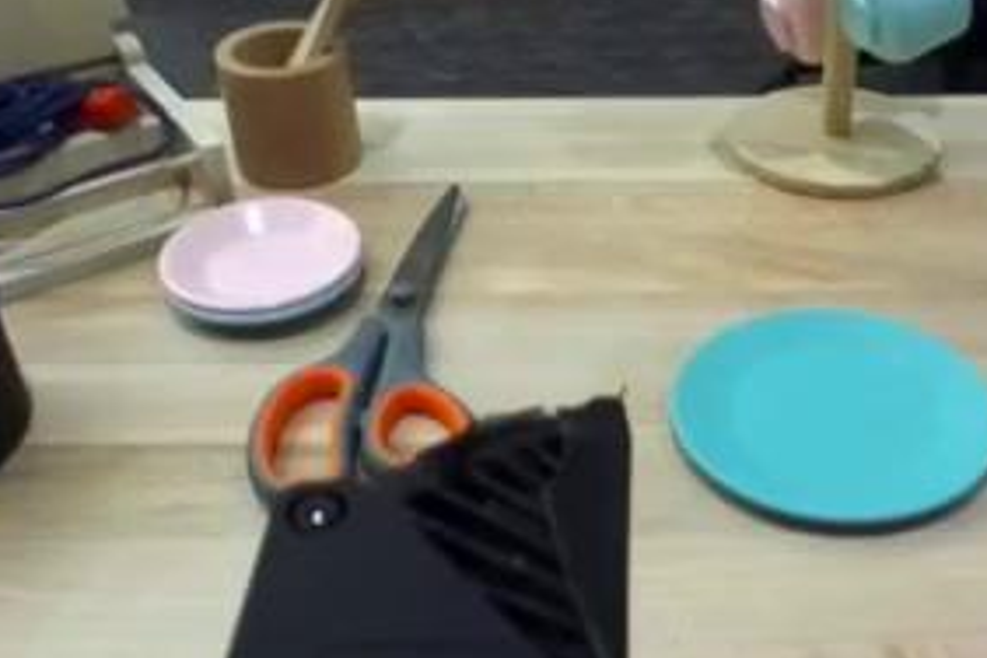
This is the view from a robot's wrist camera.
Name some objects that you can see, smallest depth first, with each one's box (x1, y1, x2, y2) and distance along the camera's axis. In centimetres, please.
1. orange-handled scissors: [245, 186, 472, 504]; 45.8 cm
2. pink plate: [158, 196, 360, 312]; 52.2 cm
3. wooden cup: [214, 21, 360, 189]; 57.0 cm

